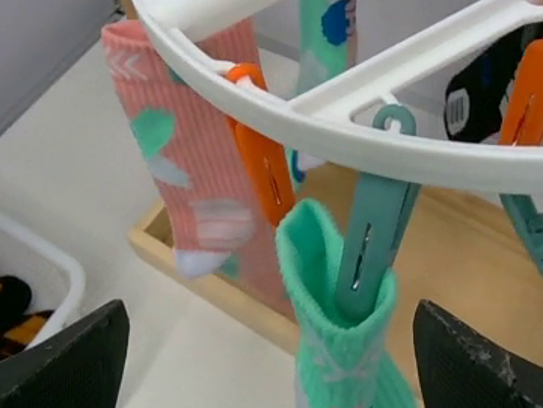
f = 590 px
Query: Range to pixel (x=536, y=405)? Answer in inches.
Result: 3.2 inches
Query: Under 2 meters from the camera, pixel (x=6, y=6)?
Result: Yes
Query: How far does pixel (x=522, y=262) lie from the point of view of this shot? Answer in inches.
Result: 24.5 inches
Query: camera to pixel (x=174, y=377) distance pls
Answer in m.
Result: 0.601 meters
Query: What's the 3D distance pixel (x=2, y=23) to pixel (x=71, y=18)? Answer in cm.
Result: 12.3 centimeters
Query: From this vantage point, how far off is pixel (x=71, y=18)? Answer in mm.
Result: 934 millimeters
